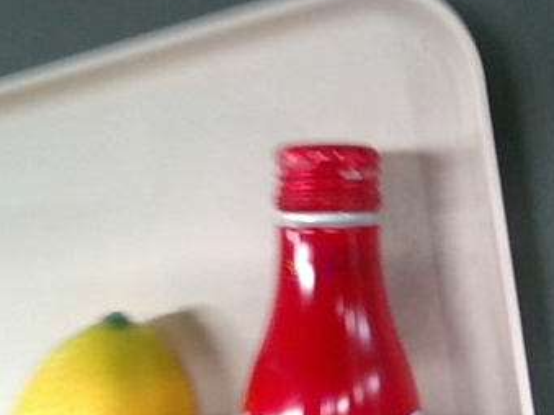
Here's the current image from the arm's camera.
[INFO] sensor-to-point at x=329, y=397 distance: 15.9 cm
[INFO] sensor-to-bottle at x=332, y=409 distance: 15.8 cm
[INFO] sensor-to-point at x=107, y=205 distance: 25.8 cm
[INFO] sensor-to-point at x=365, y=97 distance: 21.3 cm
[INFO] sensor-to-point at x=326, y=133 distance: 21.9 cm
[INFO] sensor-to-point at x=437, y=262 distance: 20.3 cm
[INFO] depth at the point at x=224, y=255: 23.5 cm
